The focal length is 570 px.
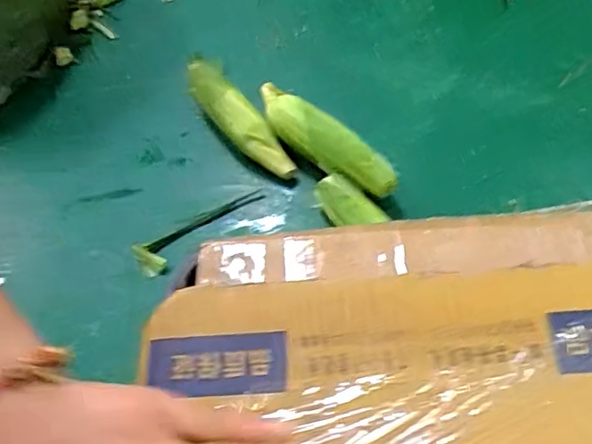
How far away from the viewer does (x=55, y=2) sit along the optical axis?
0.98 m

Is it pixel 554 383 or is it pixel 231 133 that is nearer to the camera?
pixel 554 383

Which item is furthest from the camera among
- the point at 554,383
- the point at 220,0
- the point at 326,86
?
the point at 220,0

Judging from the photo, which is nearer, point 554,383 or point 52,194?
point 554,383

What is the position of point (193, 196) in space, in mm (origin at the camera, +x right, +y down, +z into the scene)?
(-137, -34, 768)

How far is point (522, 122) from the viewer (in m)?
0.78

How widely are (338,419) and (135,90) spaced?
0.74 m

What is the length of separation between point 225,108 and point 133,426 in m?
0.58

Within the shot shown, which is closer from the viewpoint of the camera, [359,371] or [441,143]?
[359,371]

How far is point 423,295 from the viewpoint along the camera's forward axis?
0.34 metres

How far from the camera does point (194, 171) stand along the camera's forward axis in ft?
2.58

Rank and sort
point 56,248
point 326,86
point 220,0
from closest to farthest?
point 56,248, point 326,86, point 220,0

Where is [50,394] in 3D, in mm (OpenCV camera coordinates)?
(-109, 77, 256)

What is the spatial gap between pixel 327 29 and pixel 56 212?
50.5 cm

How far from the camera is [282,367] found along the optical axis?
32.9 cm

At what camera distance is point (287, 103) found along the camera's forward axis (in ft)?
2.52

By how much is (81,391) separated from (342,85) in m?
0.71

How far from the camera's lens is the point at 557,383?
0.30m

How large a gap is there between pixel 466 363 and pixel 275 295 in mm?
119

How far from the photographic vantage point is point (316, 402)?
31.5 cm

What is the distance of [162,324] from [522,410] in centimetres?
21.4

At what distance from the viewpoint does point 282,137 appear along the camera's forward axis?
0.74 m

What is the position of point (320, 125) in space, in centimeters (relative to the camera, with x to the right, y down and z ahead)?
(3.2, -12.6, 74.4)
